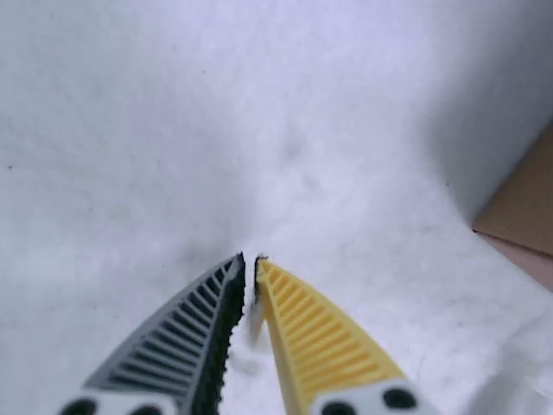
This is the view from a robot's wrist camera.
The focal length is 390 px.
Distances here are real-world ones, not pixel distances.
Measure the point at x=435, y=394 to the point at x=60, y=289, straight line. A rough figure will do.
=> approximately 14 cm
Range to the point at x=22, y=101? A rough figure will do.
=> approximately 13 cm
Estimate how far from the lens the point at x=435, y=394 is. A rough figure will do.
=> approximately 15 cm
depth from camera for the point at x=201, y=117
A rough figure will do.
=> approximately 13 cm
Give me the depth of the point at x=60, y=289. A rough figure will do.
=> approximately 13 cm
